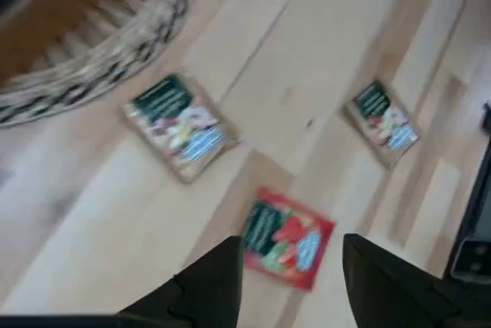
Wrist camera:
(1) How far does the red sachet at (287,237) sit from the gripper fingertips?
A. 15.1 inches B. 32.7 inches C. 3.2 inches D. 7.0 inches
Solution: D. 7.0 inches
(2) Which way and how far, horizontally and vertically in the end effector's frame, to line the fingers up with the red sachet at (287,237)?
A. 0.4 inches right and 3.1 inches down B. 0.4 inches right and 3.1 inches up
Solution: A. 0.4 inches right and 3.1 inches down
